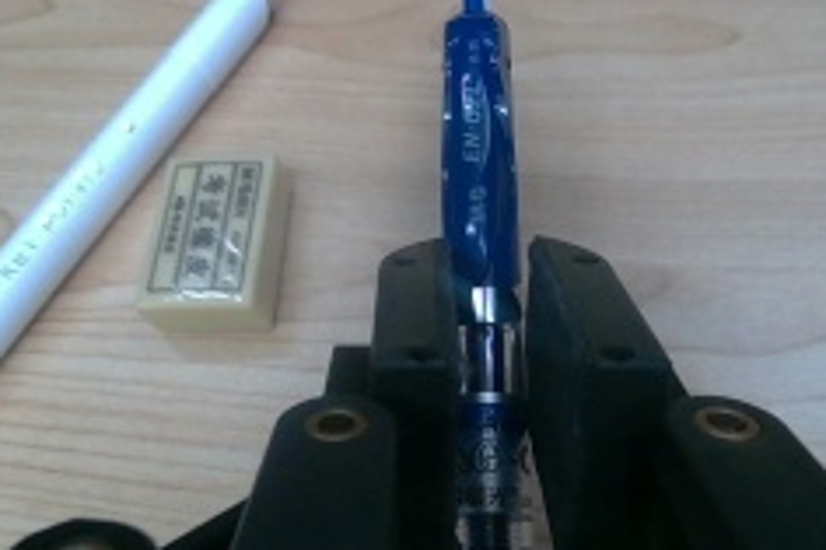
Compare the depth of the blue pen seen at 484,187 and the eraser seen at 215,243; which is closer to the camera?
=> the blue pen
